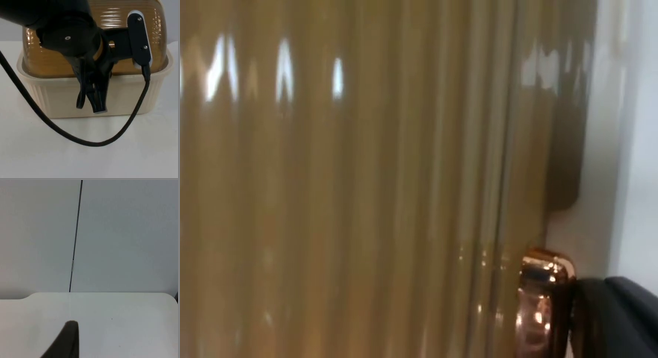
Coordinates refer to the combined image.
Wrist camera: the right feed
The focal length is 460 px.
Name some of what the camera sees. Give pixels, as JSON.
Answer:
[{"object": "copper-coloured clasp", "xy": [542, 299]}]

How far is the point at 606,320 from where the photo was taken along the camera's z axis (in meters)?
0.09

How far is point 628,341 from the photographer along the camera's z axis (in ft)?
0.28

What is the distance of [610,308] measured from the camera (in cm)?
9.9

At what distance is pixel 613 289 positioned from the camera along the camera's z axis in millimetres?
110
